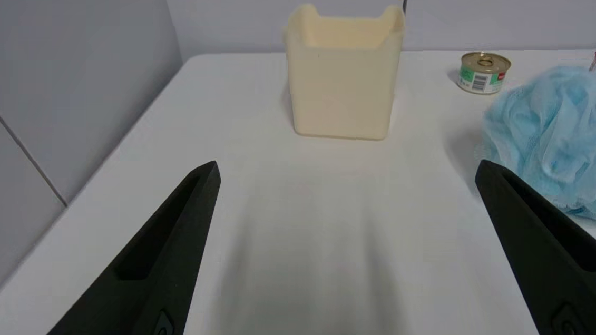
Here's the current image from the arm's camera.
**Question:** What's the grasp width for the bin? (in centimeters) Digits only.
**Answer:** 10.6

